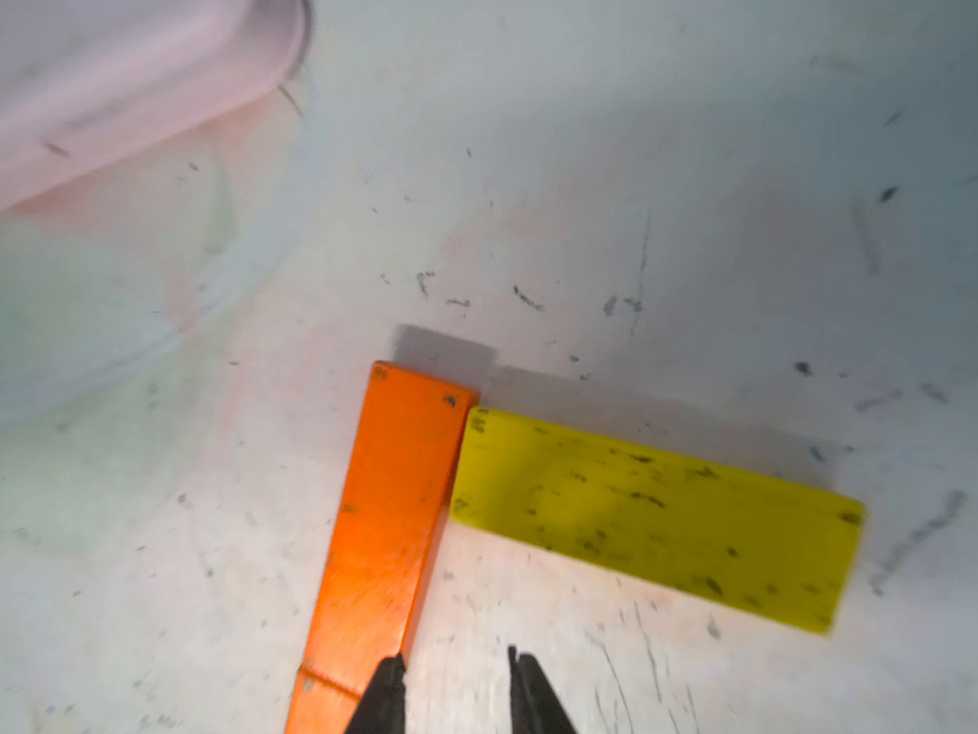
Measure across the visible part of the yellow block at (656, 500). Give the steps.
True size ≈ 2.9 cm
Opposite edges: (633, 574), (671, 453)
Size in the image = √((671 − 633)² + (574 − 453)²) = 127 px
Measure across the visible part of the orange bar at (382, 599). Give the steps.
True size ≈ 3.0 cm
Opposite edges: (322, 583), (420, 609)
Size in the image = √((420 − 322)² + (609 − 583)²) = 101 px
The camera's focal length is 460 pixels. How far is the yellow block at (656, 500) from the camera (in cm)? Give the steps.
Depth = focal length × true size / size in the image = 460 × 2.9 / 127 = 10.5 cm
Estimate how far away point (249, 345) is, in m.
0.155
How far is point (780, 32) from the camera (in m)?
0.108
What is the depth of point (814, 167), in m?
0.108
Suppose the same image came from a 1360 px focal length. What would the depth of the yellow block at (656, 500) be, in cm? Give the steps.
Depth = focal length × true size / size in the image = 1360 × 2.9 / 127 = 31.1 cm
